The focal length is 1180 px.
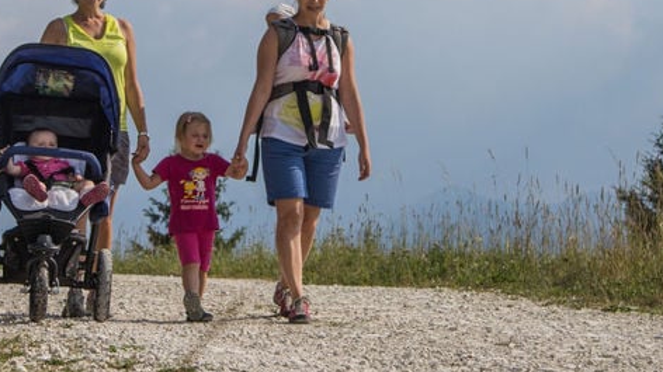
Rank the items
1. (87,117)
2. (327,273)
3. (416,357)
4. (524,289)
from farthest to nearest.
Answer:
(327,273) → (524,289) → (87,117) → (416,357)

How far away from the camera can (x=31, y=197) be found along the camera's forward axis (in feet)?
25.0

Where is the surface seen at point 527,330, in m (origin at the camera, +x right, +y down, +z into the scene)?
(1.39, 1.02, 8.47)

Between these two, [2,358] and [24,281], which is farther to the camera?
[24,281]

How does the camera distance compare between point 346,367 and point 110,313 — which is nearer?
point 346,367

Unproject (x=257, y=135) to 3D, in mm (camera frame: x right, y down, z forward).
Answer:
(-528, -364, 8376)

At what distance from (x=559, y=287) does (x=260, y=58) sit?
4.90 meters

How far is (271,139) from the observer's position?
827cm

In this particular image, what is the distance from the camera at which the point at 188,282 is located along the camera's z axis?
8464 mm

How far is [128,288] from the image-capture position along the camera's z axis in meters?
11.5

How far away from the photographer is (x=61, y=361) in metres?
5.96

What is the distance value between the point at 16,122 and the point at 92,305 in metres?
1.37

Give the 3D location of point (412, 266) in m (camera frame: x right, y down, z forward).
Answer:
(0.94, 0.92, 13.83)

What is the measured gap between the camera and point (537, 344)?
7.65 metres

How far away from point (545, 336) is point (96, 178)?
323 centimetres

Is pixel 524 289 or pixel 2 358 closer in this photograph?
pixel 2 358

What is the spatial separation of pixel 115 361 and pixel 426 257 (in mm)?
8297

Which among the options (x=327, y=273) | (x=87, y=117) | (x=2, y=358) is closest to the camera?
(x=2, y=358)

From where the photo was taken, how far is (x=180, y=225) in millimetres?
8473

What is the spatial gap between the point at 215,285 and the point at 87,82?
486cm

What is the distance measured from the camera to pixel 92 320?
26.4 feet

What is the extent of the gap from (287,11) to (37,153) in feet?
6.56

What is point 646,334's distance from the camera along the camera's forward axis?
8.31m
